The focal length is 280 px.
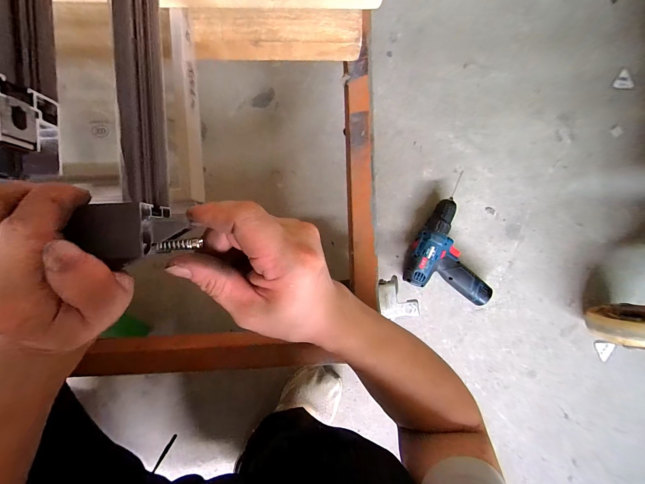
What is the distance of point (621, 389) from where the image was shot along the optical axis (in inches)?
25.85

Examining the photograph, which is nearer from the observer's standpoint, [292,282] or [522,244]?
[292,282]

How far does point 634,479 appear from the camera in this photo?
676mm

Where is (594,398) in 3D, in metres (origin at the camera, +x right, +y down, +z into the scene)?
(0.598, 0.345, 0.613)

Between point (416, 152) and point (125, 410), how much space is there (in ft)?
2.67

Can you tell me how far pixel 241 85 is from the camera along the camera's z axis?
22.16 inches

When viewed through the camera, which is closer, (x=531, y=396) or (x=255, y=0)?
(x=255, y=0)

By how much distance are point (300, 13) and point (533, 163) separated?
0.56 meters

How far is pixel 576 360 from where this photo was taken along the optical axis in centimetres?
60.5

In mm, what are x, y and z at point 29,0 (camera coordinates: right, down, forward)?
(-123, -101, 117)

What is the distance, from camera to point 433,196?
586mm

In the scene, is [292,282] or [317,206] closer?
[292,282]

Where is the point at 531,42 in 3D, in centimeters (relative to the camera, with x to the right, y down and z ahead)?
(44.7, -42.7, 59.7)

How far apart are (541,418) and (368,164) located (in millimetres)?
679

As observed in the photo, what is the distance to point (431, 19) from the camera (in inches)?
22.97

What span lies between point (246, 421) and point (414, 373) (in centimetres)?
47.7

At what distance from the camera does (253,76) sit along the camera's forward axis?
1.849 ft

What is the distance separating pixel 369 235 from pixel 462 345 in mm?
386

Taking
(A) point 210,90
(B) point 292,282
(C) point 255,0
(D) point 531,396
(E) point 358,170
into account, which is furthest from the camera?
(D) point 531,396

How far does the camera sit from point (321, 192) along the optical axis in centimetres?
58.2

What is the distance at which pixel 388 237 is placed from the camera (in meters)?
0.59

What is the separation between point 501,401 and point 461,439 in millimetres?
446

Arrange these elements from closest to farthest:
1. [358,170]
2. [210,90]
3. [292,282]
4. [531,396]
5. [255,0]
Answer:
[292,282] → [255,0] → [358,170] → [210,90] → [531,396]
